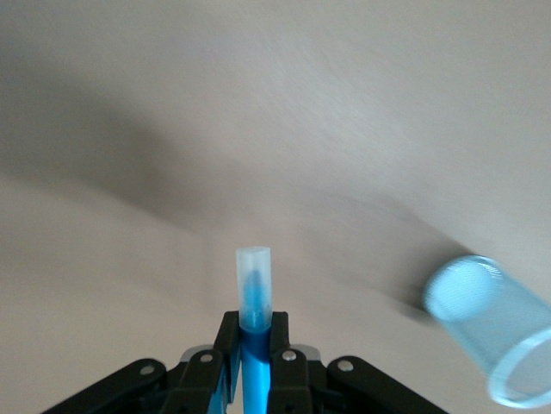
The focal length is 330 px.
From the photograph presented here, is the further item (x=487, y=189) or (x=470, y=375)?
(x=470, y=375)

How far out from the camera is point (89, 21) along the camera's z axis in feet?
0.64

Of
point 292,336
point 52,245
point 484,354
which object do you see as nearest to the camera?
point 52,245

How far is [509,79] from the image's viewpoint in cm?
25.5

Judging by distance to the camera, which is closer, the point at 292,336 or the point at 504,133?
the point at 504,133

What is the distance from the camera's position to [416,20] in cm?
22.6

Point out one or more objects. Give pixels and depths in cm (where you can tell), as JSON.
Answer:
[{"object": "blue cup", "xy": [492, 336], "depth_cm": 26.7}, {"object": "pale clear cap", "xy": [256, 328]}]

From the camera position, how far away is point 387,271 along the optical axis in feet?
1.03

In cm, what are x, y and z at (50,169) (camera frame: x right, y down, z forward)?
(-15.5, -2.6, 22.5)

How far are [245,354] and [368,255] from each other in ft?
0.61

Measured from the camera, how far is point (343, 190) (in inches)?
10.62

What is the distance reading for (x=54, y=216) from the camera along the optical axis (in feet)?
0.78

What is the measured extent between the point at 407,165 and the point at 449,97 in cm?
5.8

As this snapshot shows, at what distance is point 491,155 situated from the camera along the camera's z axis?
0.919ft

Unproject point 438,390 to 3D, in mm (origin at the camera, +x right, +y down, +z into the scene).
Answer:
(198, 224, 406)

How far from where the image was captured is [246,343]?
14.3 cm

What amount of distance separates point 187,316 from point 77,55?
215 mm

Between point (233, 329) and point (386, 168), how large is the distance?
18.5 centimetres
